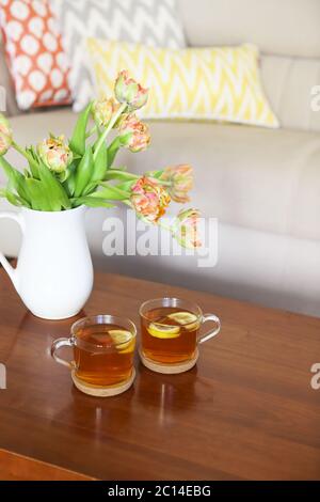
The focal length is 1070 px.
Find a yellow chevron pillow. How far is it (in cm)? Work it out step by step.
Pixel: (188, 81)
Opposite edges: (90, 60), (267, 100)
Span in the image = √((267 − 90)² + (100 − 60)²) = 181 px
Physical span ≈ 41.7 cm
Depth = focal length × physical span / span in the image = 1070 × 41.7 / 181 = 246.5 cm
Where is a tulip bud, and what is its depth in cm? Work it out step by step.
Pixel: (149, 199)
Opposite edges: (140, 178), (158, 219)
Span in the image = √((158 − 140)² + (219 − 178)²) = 45 px
Physical span ≈ 6.1 cm
Depth = focal length × physical span / span in the image = 1070 × 6.1 / 45 = 145.0 cm
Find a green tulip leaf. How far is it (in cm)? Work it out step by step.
Pixel: (80, 131)
Opposite edges: (76, 153), (90, 103)
Span in the image = √((90 − 76)² + (153 − 103)²) = 52 px
Physical span ≈ 7.6 cm
Depth = focal length × physical span / span in the image = 1070 × 7.6 / 52 = 156.4 cm
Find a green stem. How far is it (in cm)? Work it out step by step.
Pixel: (109, 128)
Opposite edges: (93, 156), (125, 103)
Span in the image = √((125 − 93)² + (156 − 103)²) = 62 px
Physical span ≈ 9.0 cm
Depth = focal length × physical span / span in the image = 1070 × 9.0 / 62 = 155.3 cm
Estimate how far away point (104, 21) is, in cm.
249.6
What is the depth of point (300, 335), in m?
1.586
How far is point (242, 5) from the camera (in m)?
2.592
